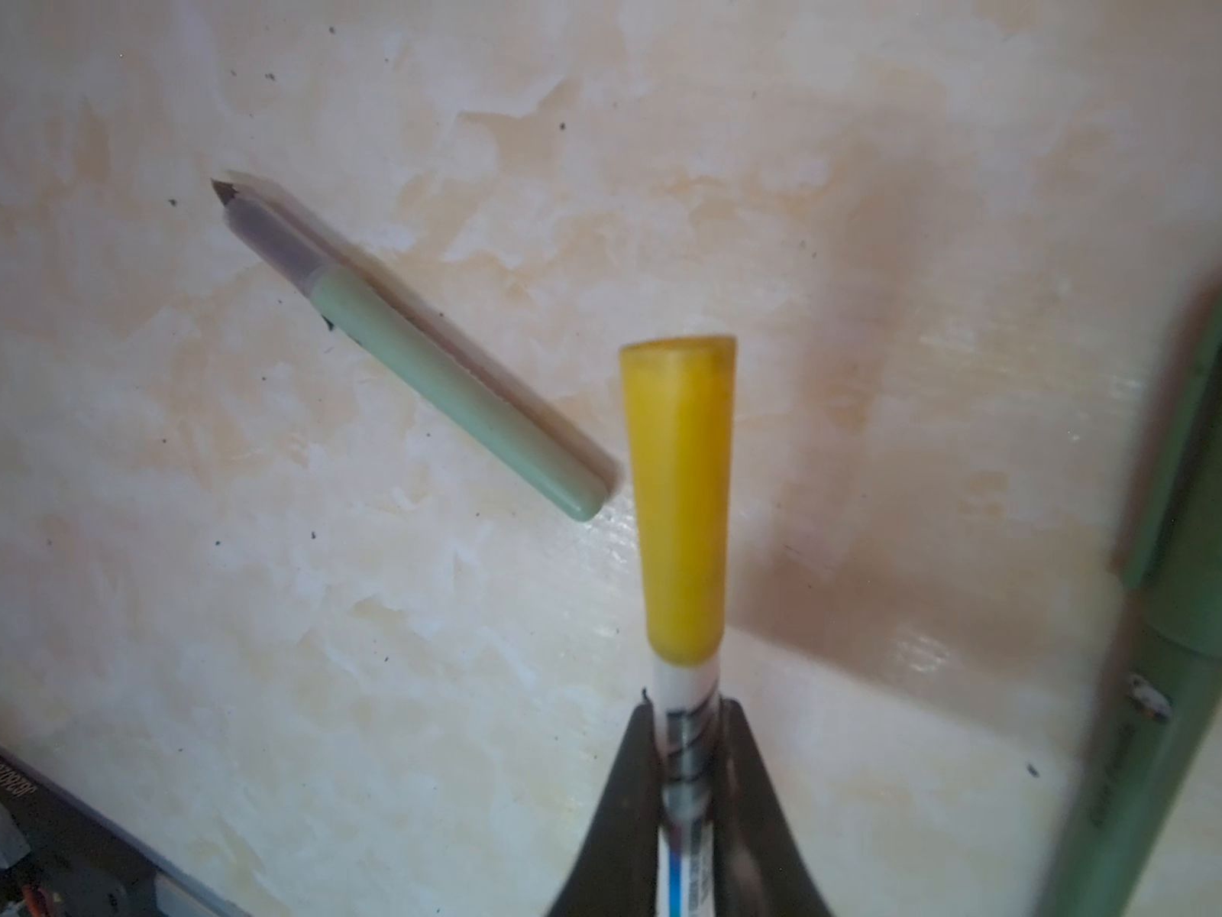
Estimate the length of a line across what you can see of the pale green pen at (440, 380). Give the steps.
Physical size ≈ 12.2 cm
Opposite edges: (215, 192), (597, 511)
Size in pixels = √((597 − 215)² + (511 − 192)²) = 498 px
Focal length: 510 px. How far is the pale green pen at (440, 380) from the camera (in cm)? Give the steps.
Distance from the camera = focal length × physical size / size in pixels = 510 × 12.2 / 498 = 12.5 cm
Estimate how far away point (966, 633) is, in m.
0.10
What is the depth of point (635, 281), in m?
0.10
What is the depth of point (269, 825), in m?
0.19
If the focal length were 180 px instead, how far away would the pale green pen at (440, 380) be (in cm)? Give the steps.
Distance from the camera = focal length × physical size / size in pixels = 180 × 12.2 / 498 = 4.4 cm
